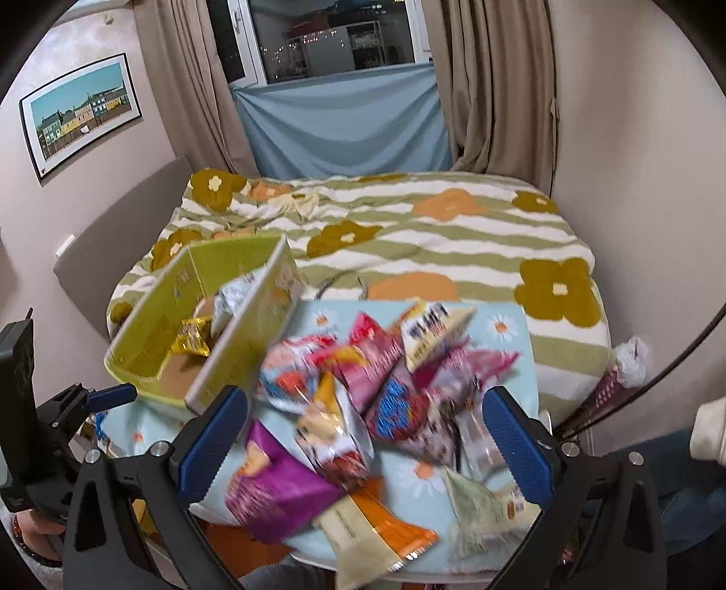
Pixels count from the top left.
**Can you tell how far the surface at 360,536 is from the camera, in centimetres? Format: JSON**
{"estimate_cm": 18.6}

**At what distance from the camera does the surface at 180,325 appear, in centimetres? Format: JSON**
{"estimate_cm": 47.4}

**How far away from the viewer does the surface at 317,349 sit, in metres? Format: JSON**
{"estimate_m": 0.340}

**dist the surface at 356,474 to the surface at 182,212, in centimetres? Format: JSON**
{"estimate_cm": 142.4}

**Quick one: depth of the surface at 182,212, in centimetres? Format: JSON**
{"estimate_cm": 112.2}

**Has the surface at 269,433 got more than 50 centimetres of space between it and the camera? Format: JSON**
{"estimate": false}

